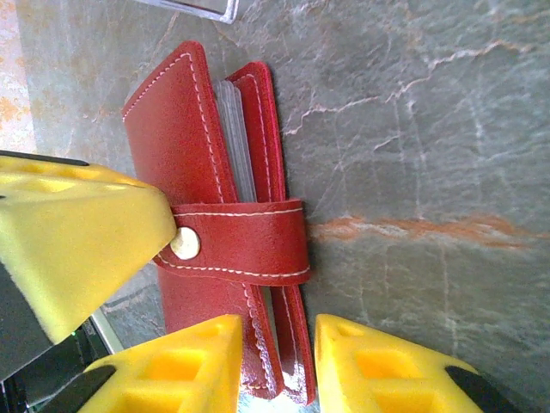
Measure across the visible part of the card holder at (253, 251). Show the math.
Real size ~ 10.6 cm
Edge pixels: (187, 41), (261, 397)
Size in the image = sqrt((261 - 187)**2 + (397 - 41)**2) = 364 px
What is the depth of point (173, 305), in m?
0.133
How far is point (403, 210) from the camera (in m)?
0.073
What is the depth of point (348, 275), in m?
0.087
